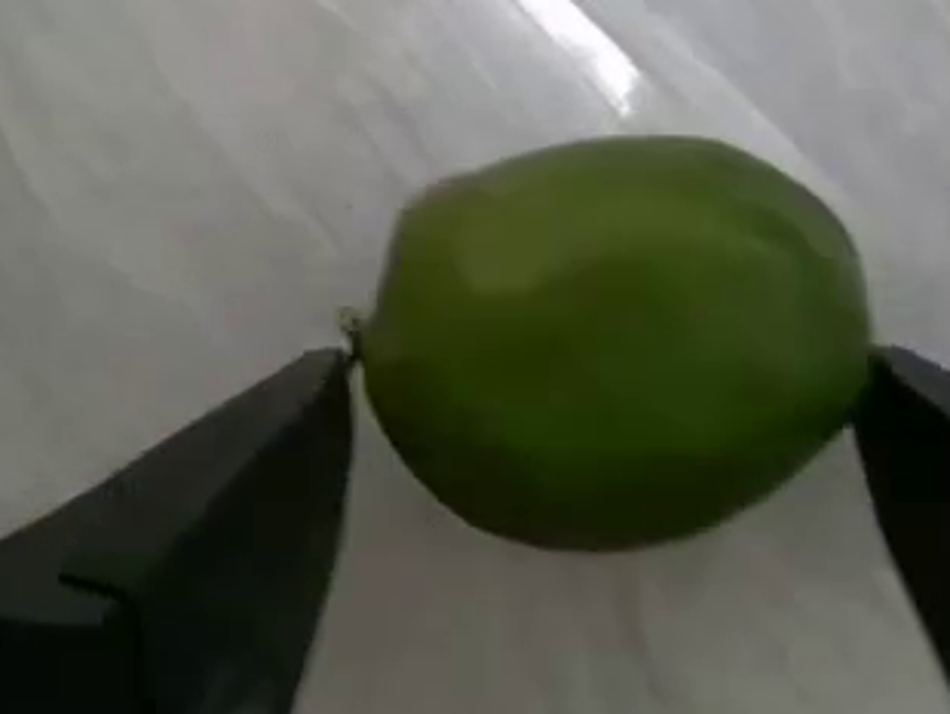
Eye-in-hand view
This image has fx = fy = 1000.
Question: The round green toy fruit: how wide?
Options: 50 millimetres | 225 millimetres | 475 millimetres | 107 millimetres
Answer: 50 millimetres

